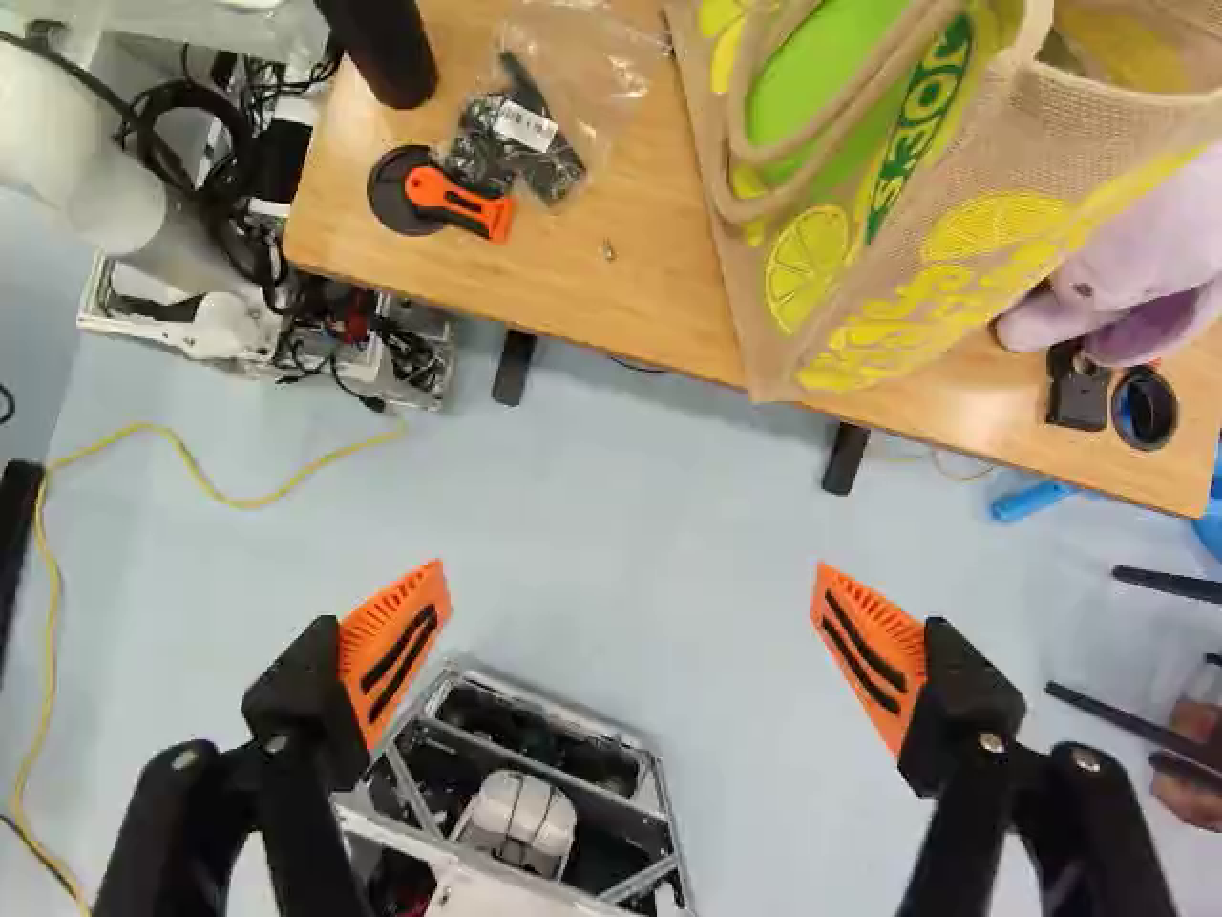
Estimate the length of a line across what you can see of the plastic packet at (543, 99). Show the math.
Actual span ≈ 14.1 cm
Edges: (490, 71), (615, 137)
Span in the image = √((615 - 490)² + (137 - 71)²) = 141 px
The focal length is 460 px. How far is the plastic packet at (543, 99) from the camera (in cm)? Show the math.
Distance from the camera = focal length × actual span / span in the image = 460 × 14.1 / 141 = 46.0 cm
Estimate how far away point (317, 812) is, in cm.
9.0
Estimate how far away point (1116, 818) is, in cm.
8.6
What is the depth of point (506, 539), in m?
1.13
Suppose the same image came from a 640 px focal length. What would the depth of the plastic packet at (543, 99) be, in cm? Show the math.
Distance from the camera = focal length × actual span / span in the image = 640 × 14.1 / 141 = 64.0 cm
